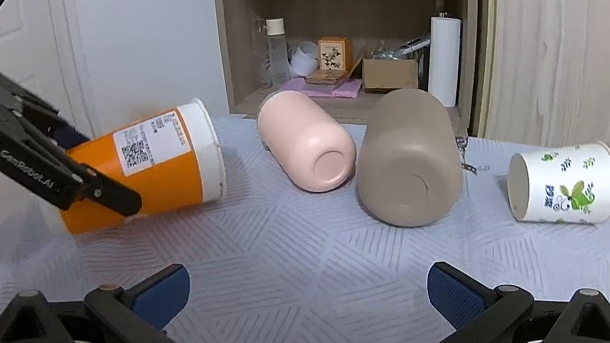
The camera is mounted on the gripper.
closer to viewer the orange cup at pixel (166, 156) vs the pink cup at pixel (315, 151)	orange cup
the pink cup at pixel (315, 151) breadth (millimetres)	58
the taupe cup at pixel (409, 178) physical width (millimetres)	69
camera depth of the taupe cup at pixel (409, 178) (millimetres)	232
